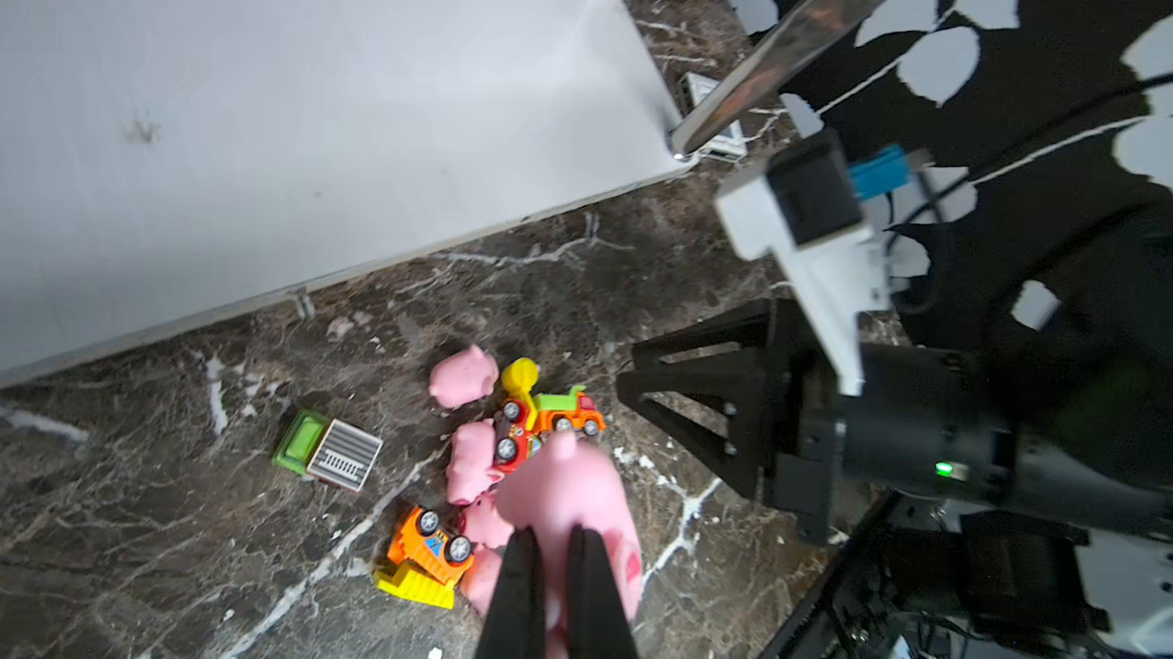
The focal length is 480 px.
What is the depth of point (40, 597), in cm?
21.0
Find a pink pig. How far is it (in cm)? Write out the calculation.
Location: (463, 379)
Endpoints: (432, 394), (495, 362)
Span in the image = √((495 - 432)² + (394 - 362)²) = 71 px
Physical span ≈ 4.4 cm
Distance = focal length × physical span / span in the image = 480 × 4.4 / 71 = 29.7 cm
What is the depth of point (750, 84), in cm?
34.1
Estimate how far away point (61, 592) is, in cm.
21.3
